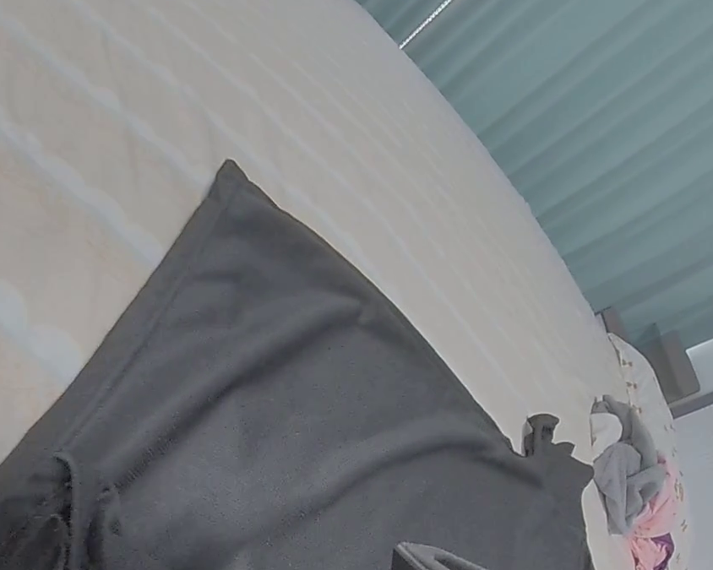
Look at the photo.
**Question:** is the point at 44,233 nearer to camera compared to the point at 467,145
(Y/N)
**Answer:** Y

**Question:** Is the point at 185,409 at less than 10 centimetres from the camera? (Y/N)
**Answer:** N

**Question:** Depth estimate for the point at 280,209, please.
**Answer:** approx. 29.0 centimetres

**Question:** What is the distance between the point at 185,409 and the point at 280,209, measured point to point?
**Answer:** approx. 16.0 centimetres

